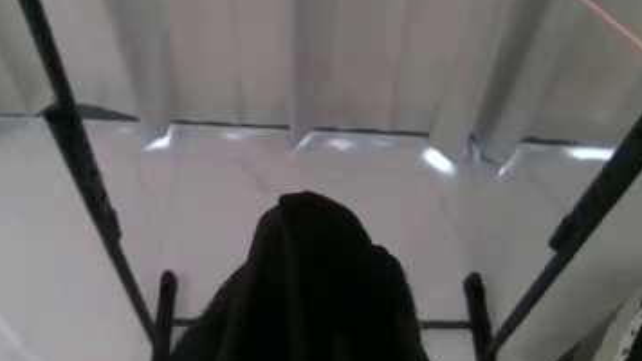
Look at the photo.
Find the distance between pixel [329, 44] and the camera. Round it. 58 inches
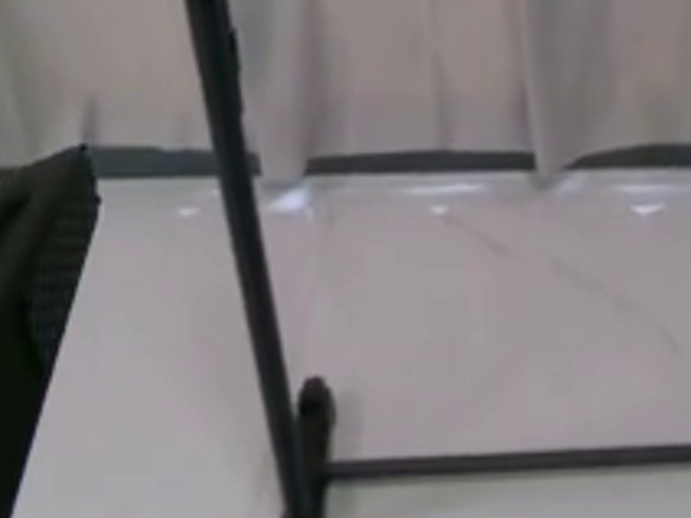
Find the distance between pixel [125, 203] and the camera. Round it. 60 inches
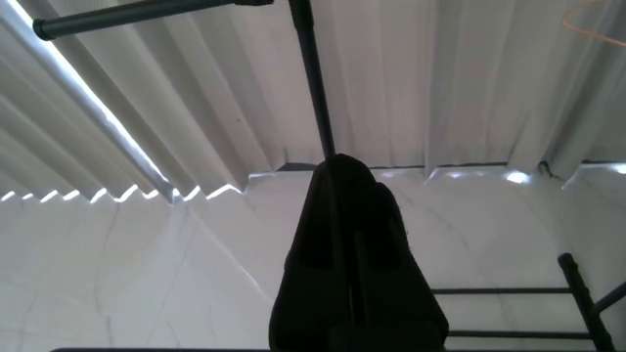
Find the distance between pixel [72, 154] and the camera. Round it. 59 inches
